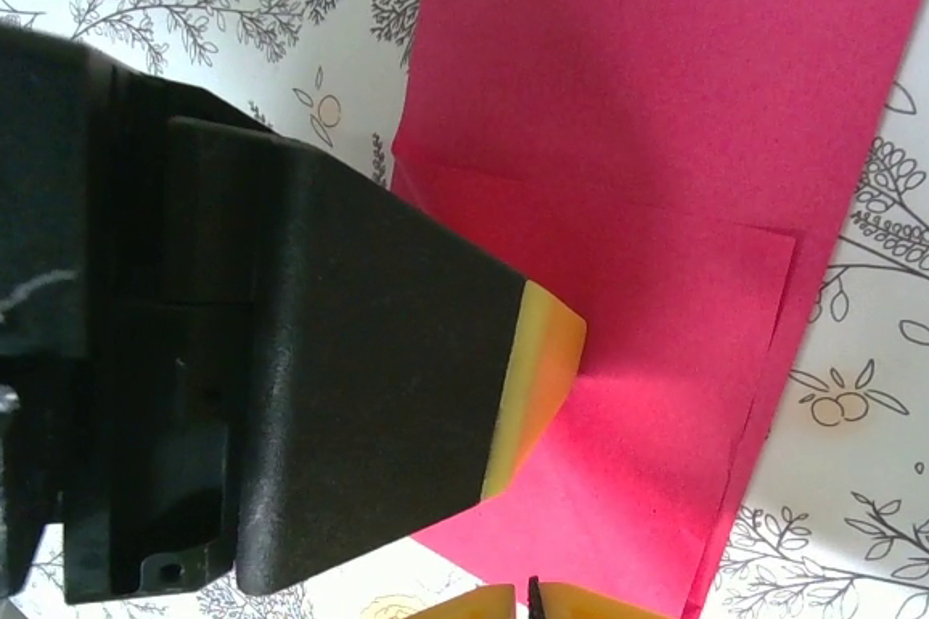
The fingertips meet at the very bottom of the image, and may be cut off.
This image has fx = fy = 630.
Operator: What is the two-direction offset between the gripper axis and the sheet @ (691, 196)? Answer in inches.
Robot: Jog 1.2 inches right and 2.1 inches up.
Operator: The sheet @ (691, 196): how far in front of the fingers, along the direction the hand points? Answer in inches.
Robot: About 1.8 inches, forward only.
